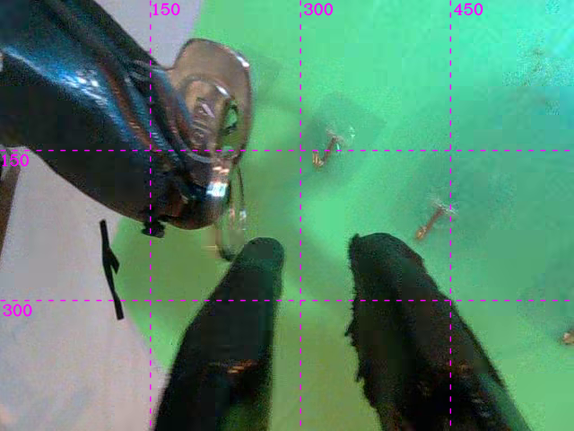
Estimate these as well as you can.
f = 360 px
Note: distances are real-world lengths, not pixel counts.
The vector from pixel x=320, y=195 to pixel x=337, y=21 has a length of 118 mm.
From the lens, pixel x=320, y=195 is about 256 mm away.
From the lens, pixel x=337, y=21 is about 244 mm away.
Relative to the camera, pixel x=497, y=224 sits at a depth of 193 mm.
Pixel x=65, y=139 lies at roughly 71 mm from the camera.
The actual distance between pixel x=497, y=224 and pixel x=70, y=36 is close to 204 mm.
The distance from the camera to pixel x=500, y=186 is 192 mm.
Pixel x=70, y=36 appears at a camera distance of 66 mm.
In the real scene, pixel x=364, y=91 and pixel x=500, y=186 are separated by 101 mm, point to point.
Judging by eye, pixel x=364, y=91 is 235 mm from the camera.
